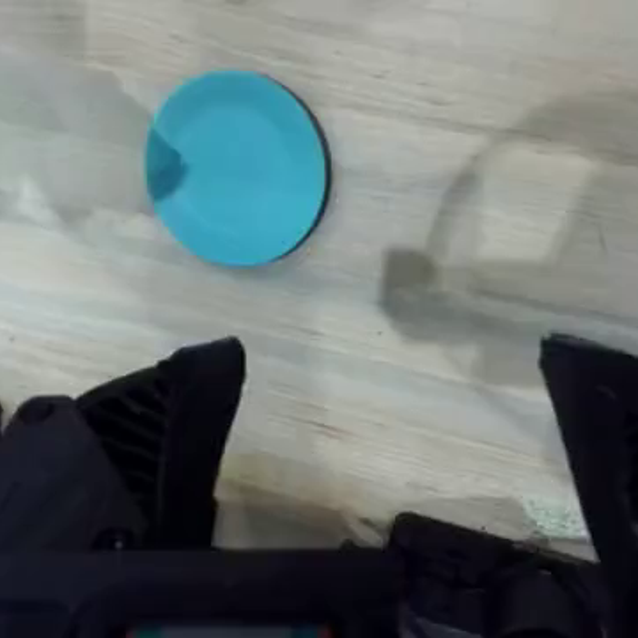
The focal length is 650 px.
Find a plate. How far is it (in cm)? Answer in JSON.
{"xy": [236, 169], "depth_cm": 39.1}
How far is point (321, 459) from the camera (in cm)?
43.2
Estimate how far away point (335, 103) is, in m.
0.375
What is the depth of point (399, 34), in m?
0.359
